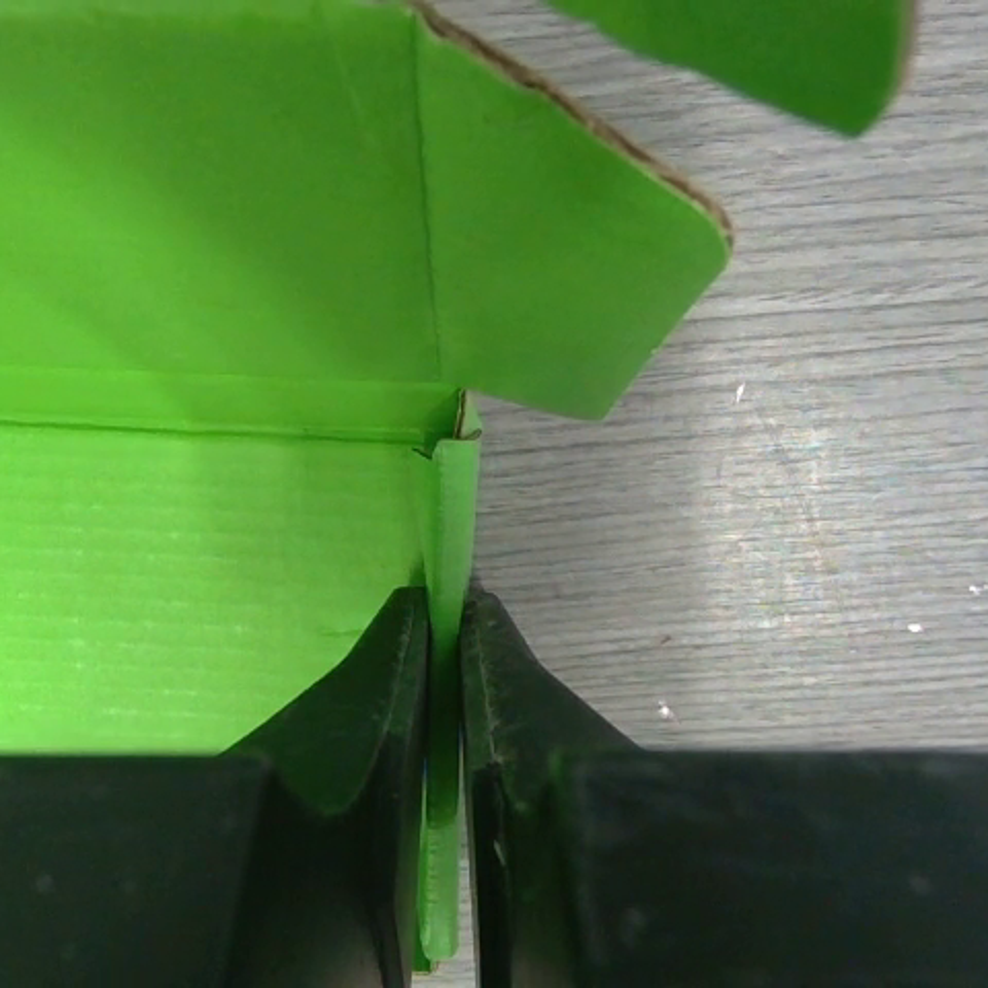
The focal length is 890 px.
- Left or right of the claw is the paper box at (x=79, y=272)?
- Left
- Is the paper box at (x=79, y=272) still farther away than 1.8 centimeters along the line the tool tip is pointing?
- No
